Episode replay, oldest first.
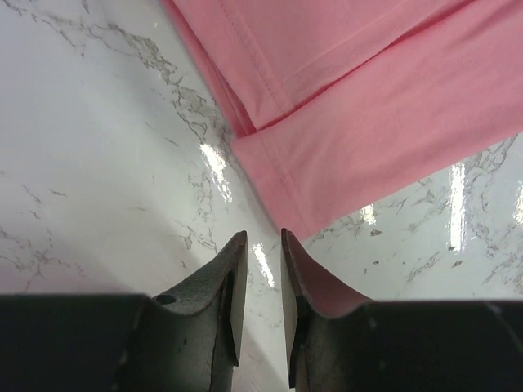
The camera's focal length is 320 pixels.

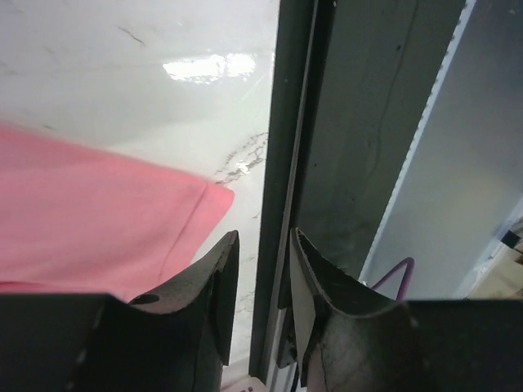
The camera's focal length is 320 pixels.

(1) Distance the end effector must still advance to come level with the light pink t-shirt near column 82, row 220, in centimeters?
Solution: ~3.2 centimetres
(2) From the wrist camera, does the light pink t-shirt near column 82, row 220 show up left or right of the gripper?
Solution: left
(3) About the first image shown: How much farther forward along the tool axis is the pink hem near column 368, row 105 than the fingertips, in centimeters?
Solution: ~8.5 centimetres
